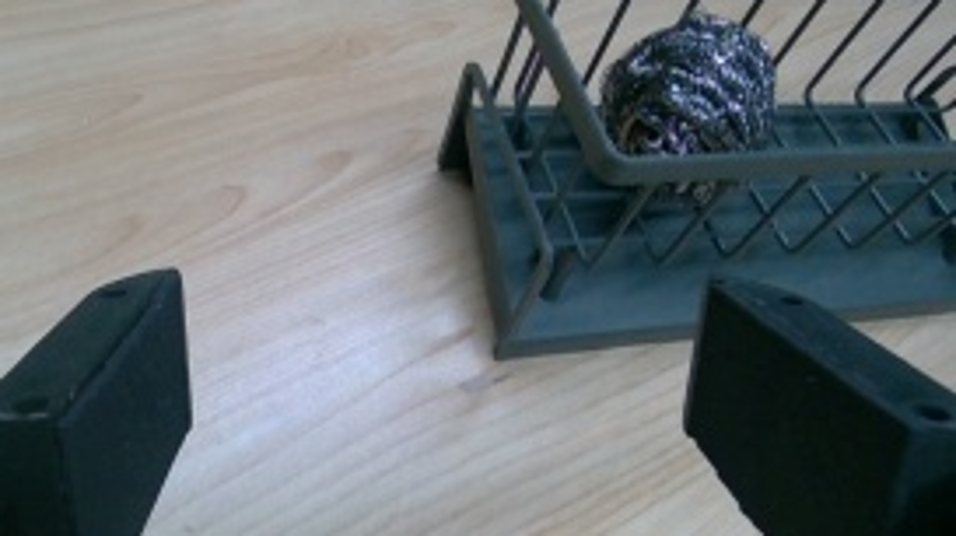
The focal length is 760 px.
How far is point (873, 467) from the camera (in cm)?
7.0
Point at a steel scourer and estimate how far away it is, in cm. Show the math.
Location: (688, 78)
Edge pixels: (604, 82), (772, 82)
Apparent span = 772 - 604 = 168 px
True span ≈ 5.1 cm
Distance from the camera = focal length * true span / apparent span = 760 * 5.1 / 168 = 23.1 cm
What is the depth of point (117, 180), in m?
0.29
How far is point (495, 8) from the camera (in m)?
0.40
